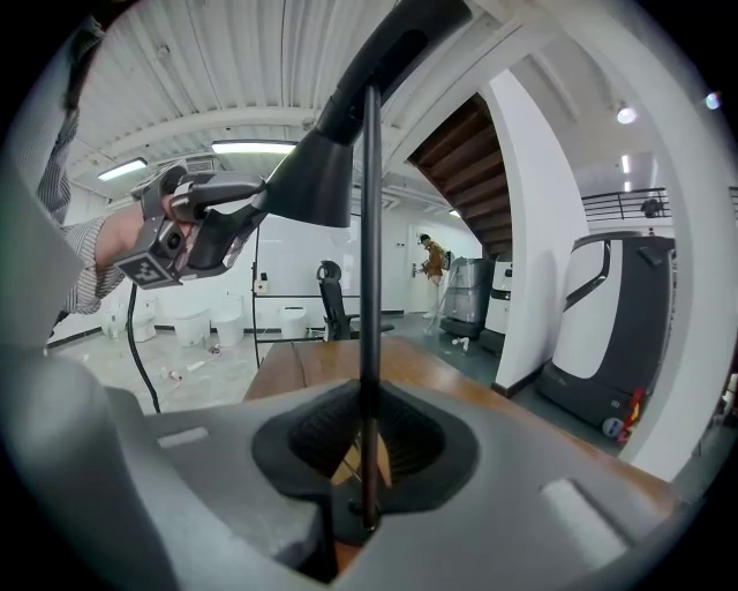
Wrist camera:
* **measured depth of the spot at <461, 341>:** 5.2 ft
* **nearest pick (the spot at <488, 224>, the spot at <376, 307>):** the spot at <376, 307>
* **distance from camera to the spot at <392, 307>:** 12.0 ft
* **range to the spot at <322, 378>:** 1.5 ft
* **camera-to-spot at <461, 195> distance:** 7.2 ft
